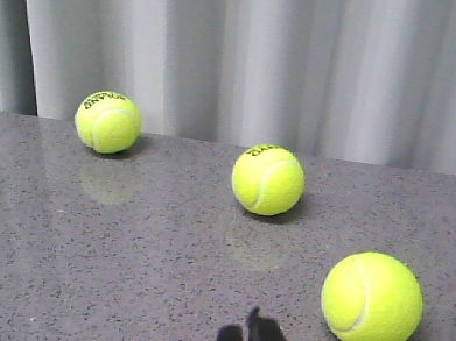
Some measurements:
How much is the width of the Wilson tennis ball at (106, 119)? Approximately 6.9 cm.
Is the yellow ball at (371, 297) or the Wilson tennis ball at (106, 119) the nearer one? The yellow ball.
